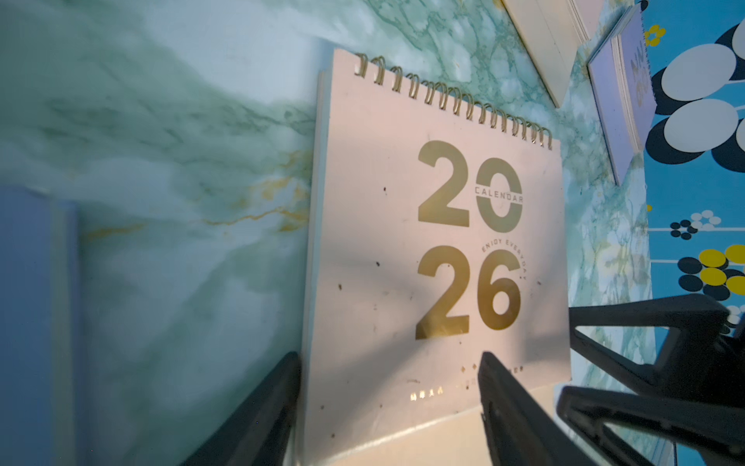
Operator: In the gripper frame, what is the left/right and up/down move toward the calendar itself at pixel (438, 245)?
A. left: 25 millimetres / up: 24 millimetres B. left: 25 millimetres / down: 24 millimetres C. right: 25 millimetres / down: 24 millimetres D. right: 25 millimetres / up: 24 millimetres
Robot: D.
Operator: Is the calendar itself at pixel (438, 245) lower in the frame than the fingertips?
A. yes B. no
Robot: B.
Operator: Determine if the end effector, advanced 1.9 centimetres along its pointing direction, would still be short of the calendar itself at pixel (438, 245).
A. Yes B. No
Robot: A.
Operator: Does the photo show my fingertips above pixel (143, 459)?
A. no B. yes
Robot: B.
